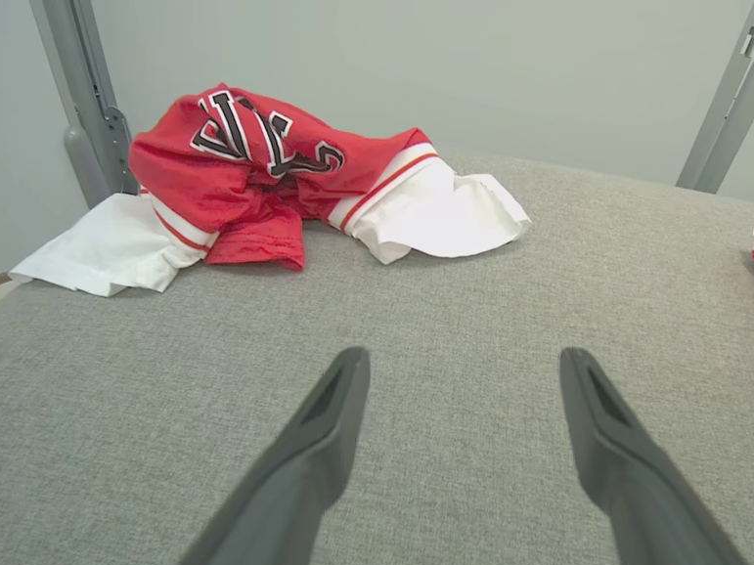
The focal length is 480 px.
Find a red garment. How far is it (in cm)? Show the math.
Position in the image: (242, 162)
Edge pixels: (257, 261), (293, 106)
Apparent size = √((293 - 257)² + (261 - 106)²) = 159 px
True size ≈ 9.7 cm
Distance = focal length · true size / apparent size = 480 · 9.7 / 159 = 29.3 cm
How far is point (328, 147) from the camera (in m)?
0.28
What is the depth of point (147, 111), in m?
0.81
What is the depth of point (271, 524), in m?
0.07
